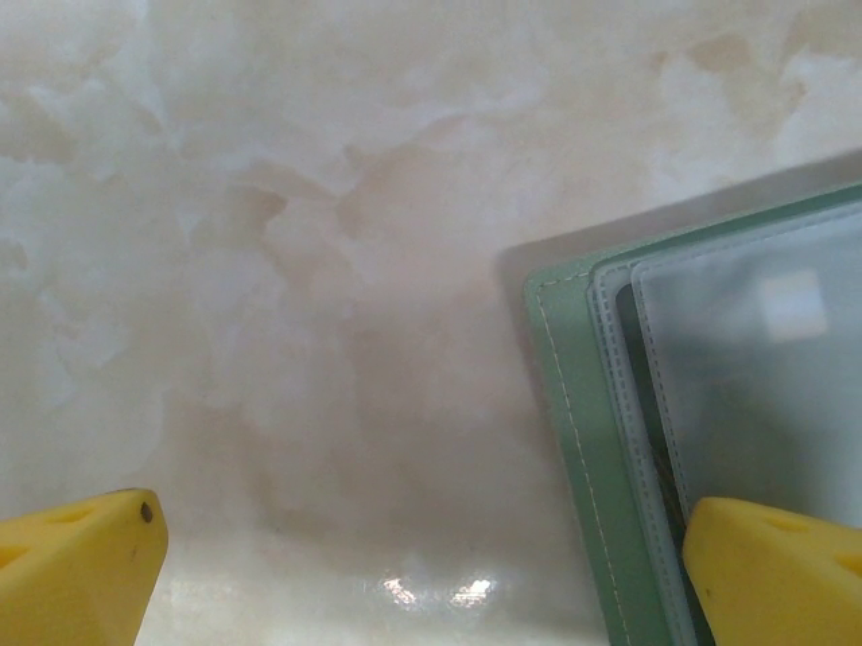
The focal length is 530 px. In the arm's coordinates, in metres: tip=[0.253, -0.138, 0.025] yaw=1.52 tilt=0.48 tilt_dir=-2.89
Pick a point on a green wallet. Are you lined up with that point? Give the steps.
Green wallet: pixel (609, 319)
Where the gripper would land: (439, 491)
Offset right in the picture ≈ 0.033 m
Offset up in the picture ≈ 0.036 m
Picture right, in the arm's axes = (cos(yaw), sin(yaw)) = (cos(1.52), sin(1.52)) = (0.051, 0.999)
Picture up, in the arm's axes = (-sin(yaw), cos(yaw)) = (-0.999, 0.051)
Move = offset right · picture right + offset up · picture up = 0.033 · (0.051, 0.999) + 0.036 · (-0.999, 0.051) = (-0.034, 0.035) m
Target = tip + move = (0.253, -0.138) + (-0.034, 0.035) = (0.219, -0.103) m
Distance to move = √((-0.034)² + 0.035²) = 0.049 m
Lined up (within 0.02 m)? 0.049 ≥ 0.02, so no
